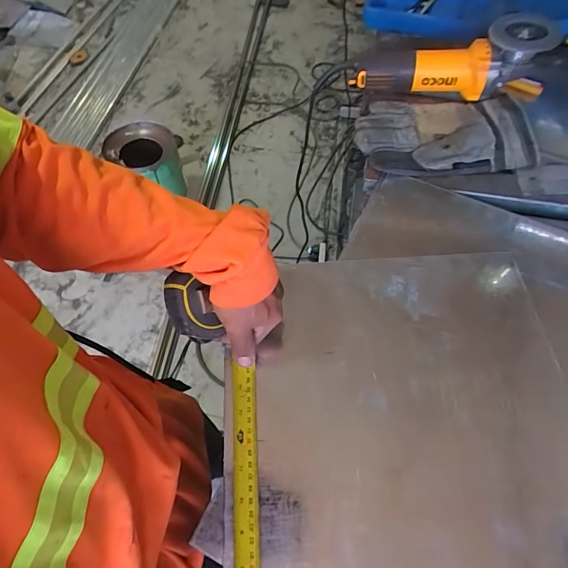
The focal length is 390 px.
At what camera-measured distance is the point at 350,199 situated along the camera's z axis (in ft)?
5.362

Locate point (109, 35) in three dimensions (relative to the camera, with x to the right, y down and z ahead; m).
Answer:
(-0.986, -1.405, 2.204)

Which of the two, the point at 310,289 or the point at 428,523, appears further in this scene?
the point at 310,289

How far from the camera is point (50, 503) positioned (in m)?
0.218

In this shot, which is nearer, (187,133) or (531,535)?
(531,535)

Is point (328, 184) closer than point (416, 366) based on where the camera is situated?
No

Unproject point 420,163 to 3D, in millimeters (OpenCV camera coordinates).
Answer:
(191, -169, 547)

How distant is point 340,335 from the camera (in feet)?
1.421

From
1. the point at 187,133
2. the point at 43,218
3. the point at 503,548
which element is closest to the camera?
the point at 43,218

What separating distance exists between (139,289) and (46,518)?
1.308 m

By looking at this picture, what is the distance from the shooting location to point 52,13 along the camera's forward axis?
2181 mm

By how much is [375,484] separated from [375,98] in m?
0.580

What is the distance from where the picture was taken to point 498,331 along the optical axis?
17.29 inches

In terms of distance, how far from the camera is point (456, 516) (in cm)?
34.2

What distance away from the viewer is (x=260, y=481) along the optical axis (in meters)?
0.360

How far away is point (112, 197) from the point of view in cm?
29.9

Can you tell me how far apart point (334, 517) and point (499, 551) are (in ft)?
0.451

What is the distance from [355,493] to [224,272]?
233 millimetres

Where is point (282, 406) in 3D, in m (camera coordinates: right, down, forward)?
(-0.001, 0.125, 0.395)

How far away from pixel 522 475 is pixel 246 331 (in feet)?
0.939

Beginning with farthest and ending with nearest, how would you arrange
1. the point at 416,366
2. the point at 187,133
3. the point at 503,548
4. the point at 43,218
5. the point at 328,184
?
1. the point at 187,133
2. the point at 328,184
3. the point at 416,366
4. the point at 503,548
5. the point at 43,218

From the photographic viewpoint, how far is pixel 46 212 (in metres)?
0.284

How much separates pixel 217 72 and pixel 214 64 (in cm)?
5.0
